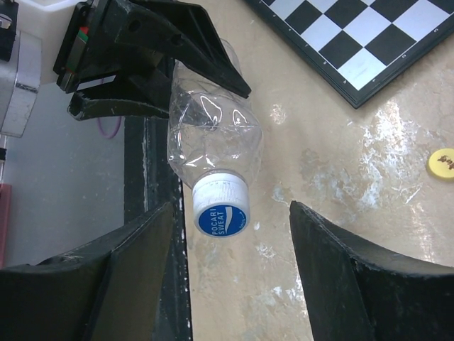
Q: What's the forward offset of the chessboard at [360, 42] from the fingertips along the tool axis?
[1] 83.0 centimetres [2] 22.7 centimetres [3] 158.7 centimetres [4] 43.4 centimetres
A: 2
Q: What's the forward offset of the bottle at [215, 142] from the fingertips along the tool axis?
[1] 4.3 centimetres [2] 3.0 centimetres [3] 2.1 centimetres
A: 1
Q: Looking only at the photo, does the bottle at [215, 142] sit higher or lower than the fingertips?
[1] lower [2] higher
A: 2
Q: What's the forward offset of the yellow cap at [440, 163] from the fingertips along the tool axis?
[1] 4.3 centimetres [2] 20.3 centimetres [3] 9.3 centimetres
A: 3
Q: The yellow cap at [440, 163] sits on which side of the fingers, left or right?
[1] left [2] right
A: 2
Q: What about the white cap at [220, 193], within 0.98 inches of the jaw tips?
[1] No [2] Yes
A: 2
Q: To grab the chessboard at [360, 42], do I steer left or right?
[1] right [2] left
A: 1
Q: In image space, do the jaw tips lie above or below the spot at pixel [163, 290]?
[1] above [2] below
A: 1
